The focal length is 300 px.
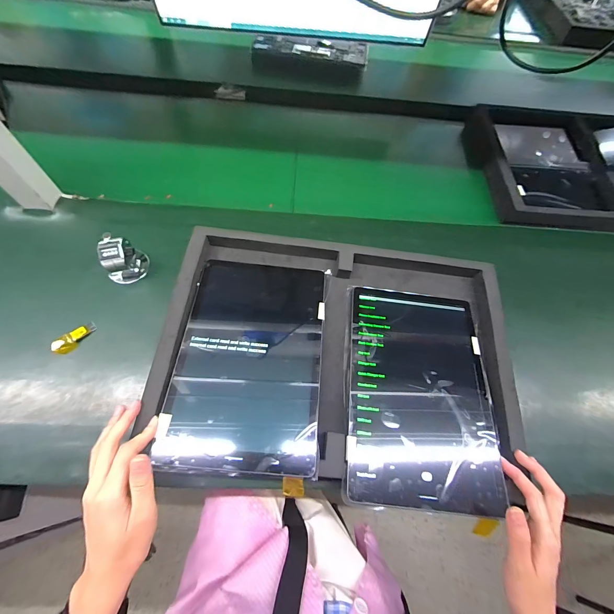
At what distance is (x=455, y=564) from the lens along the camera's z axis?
0.864 meters

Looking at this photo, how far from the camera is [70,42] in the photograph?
1.002 meters

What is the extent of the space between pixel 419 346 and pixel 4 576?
4.513 feet

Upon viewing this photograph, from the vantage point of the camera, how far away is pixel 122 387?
14.65 inches

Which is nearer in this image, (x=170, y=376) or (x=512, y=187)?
(x=170, y=376)

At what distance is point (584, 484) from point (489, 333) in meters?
0.213

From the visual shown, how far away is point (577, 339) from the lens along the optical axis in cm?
48.1

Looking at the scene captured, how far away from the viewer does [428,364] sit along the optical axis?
1.264 feet

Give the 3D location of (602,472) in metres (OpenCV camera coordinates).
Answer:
(0.370, 0.207, 0.378)

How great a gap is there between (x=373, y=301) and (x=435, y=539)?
90.8 cm

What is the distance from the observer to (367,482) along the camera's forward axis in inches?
12.27

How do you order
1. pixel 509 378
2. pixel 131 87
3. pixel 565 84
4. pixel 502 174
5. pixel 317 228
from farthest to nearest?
pixel 565 84 → pixel 131 87 → pixel 502 174 → pixel 317 228 → pixel 509 378

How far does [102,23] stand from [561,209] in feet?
4.057

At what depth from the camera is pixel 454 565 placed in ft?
2.831

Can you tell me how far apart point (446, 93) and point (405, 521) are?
61.33 inches

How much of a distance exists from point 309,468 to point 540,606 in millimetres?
238

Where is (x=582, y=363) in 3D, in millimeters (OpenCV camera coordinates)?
(429, 88, 469)

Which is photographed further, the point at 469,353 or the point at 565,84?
the point at 565,84

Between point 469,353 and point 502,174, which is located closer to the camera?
point 469,353

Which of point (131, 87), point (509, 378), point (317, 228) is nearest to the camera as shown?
point (509, 378)

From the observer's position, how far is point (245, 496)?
49.0cm

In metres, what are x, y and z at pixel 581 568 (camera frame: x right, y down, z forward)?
(0.736, 0.700, 0.808)

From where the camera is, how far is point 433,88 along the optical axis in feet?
3.902
